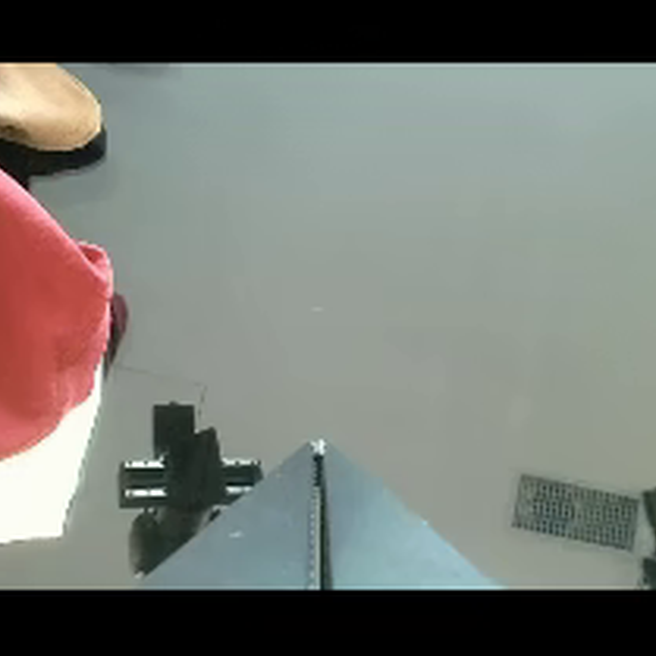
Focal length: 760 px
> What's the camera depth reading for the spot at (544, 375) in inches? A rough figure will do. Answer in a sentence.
The photo places the spot at (544, 375) at a depth of 18 inches.
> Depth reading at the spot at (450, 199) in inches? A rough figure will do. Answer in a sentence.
Relative to the camera, the spot at (450, 199) sits at a depth of 18 inches.
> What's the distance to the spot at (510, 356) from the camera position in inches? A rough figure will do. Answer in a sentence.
The photo places the spot at (510, 356) at a depth of 18 inches.
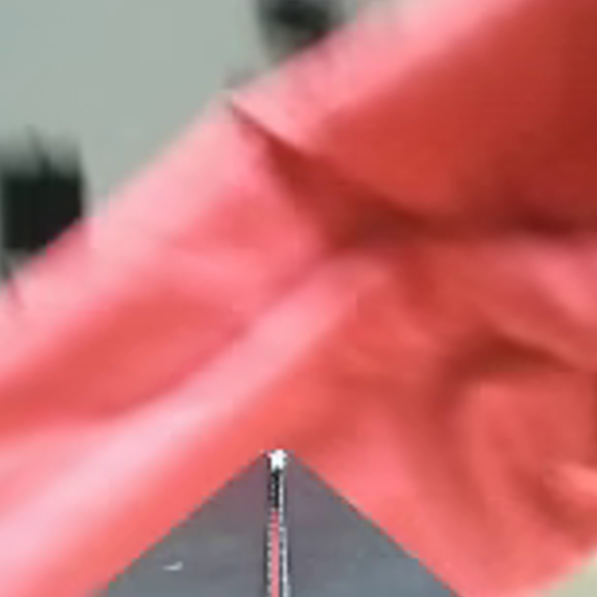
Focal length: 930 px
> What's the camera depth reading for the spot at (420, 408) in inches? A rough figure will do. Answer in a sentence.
The photo places the spot at (420, 408) at a depth of 10 inches.
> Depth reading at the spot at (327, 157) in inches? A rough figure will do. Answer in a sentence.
Relative to the camera, the spot at (327, 157) sits at a depth of 10 inches.
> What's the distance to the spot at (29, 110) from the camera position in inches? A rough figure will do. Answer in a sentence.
The photo places the spot at (29, 110) at a depth of 9 inches.
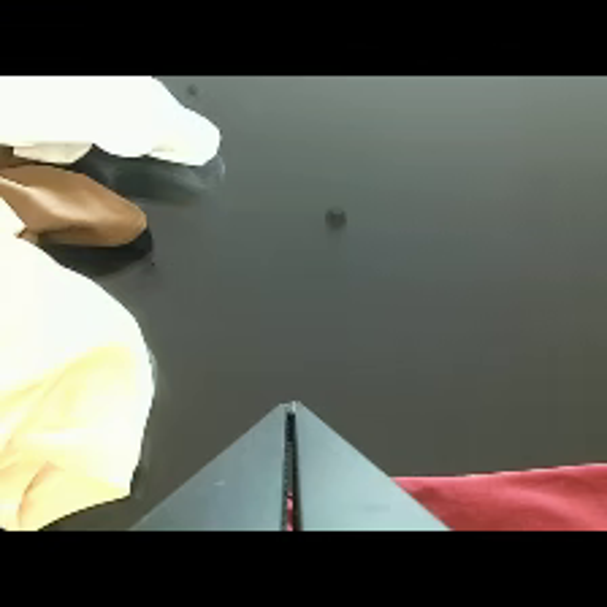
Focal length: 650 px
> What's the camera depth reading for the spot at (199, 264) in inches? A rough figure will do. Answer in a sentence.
The photo places the spot at (199, 264) at a depth of 21 inches.
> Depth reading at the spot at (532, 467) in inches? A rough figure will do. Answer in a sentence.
Relative to the camera, the spot at (532, 467) sits at a depth of 18 inches.
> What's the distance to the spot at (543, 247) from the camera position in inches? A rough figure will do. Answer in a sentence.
The photo places the spot at (543, 247) at a depth of 21 inches.
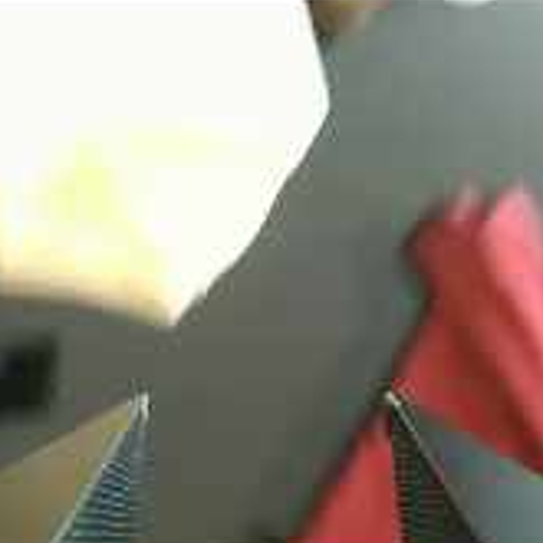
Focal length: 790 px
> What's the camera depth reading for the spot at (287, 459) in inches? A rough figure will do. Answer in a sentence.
The photo places the spot at (287, 459) at a depth of 16 inches.
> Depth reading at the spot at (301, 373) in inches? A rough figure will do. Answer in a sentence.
Relative to the camera, the spot at (301, 373) sits at a depth of 16 inches.
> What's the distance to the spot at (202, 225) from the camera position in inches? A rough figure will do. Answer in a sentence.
The photo places the spot at (202, 225) at a depth of 14 inches.
